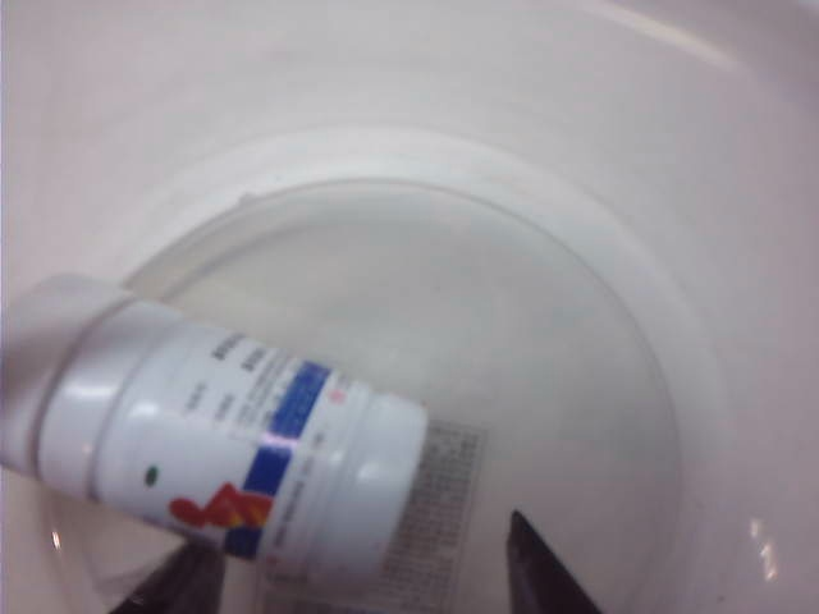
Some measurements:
Which way should the end effector shift to line up with the small white medicine bottle, left or right? -> left
which way in the cam pic up or down so the jaws face the small white medicine bottle -> up
What's the camera's distance to the small white medicine bottle? (Unit: cm) Number only. -> 8.1
